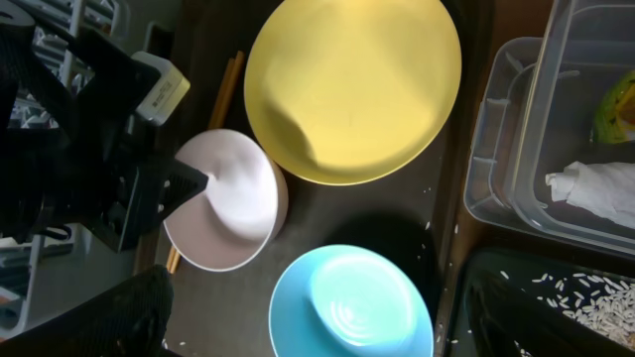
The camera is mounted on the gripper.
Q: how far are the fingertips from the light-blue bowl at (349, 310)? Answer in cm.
about 19.5 centimeters

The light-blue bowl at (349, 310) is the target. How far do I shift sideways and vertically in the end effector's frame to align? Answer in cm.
2.9 centimeters right and 14.4 centimeters down

